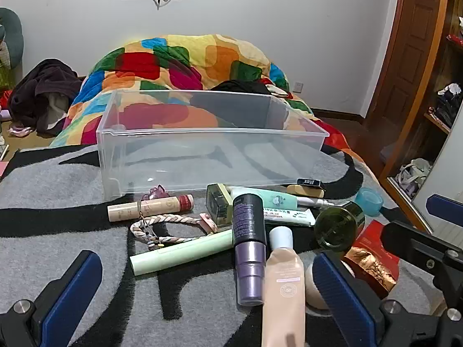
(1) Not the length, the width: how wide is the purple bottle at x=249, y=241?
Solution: roughly 2 cm
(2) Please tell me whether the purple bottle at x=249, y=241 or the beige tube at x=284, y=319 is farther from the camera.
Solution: The purple bottle is the more distant one.
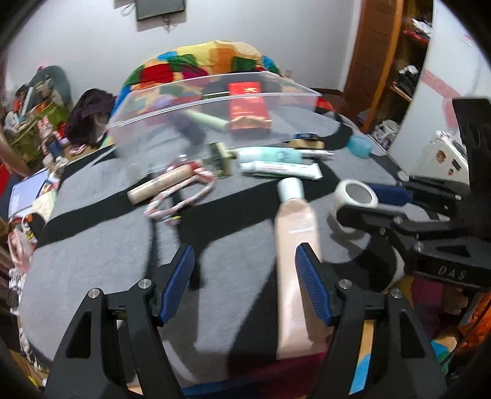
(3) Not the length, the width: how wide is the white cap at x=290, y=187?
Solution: roughly 2 cm
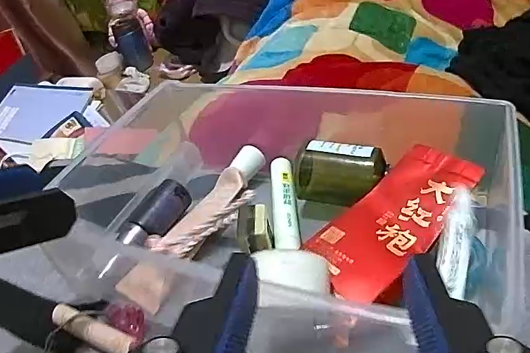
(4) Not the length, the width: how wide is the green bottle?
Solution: roughly 4 cm
